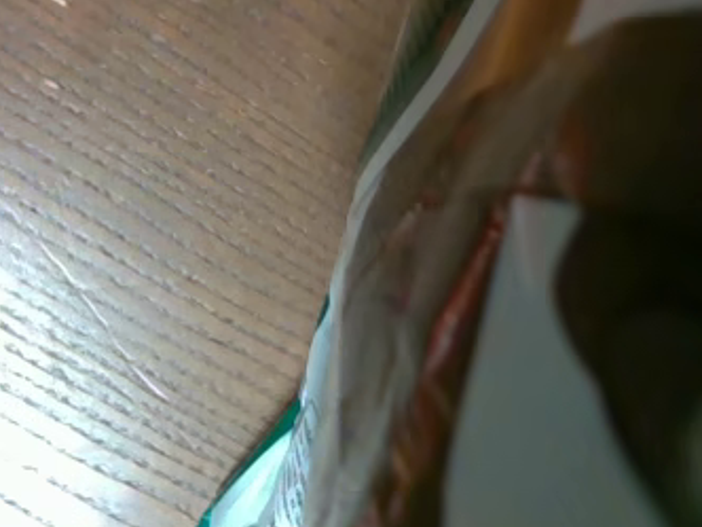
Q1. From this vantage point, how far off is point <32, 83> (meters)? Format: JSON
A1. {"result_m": 0.150}

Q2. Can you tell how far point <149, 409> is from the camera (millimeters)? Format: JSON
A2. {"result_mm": 165}

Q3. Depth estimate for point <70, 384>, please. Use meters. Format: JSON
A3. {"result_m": 0.162}

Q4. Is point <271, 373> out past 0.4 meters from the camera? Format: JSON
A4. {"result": false}

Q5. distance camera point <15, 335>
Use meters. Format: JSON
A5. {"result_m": 0.159}

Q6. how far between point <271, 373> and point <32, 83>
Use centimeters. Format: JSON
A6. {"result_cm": 8.3}

